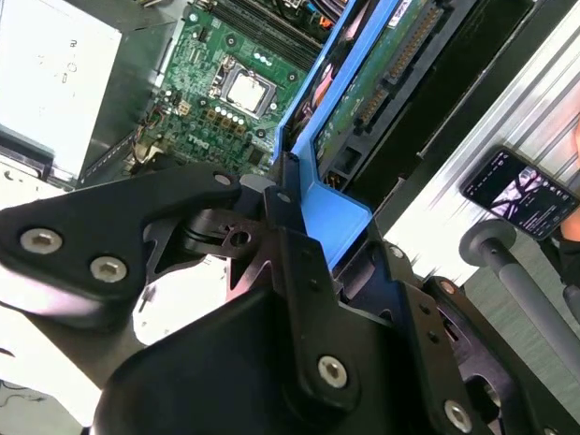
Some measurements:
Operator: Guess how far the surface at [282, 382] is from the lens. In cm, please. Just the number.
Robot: 6.6
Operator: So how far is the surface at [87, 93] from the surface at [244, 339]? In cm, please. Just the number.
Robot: 28.3
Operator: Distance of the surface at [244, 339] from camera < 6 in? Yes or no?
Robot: yes
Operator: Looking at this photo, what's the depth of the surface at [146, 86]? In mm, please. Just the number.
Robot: 401
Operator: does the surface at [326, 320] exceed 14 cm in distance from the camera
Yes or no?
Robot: no
